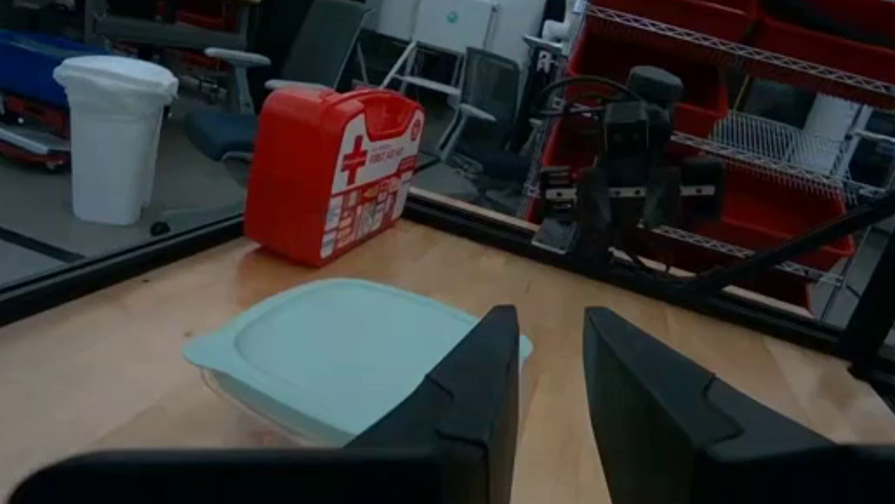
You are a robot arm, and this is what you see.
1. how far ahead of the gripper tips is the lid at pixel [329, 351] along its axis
17.2 centimetres along the approach axis.
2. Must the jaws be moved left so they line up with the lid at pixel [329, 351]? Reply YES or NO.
YES
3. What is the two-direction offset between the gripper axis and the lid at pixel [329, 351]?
Move the gripper 10.7 centimetres left and 10.9 centimetres down.
